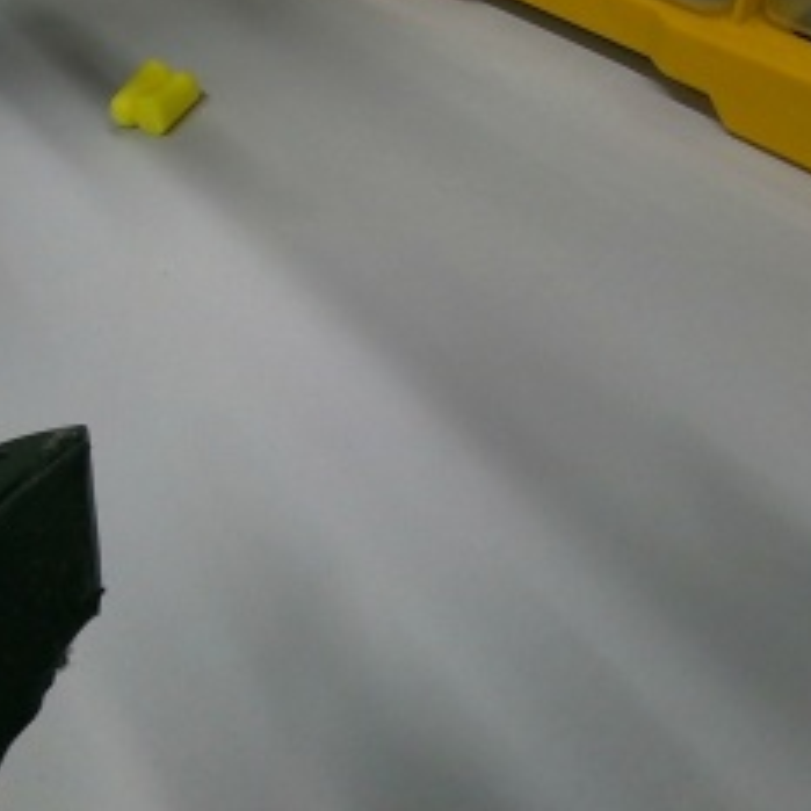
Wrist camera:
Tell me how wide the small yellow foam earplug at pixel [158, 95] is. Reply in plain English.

I'd put it at 2.5 centimetres.

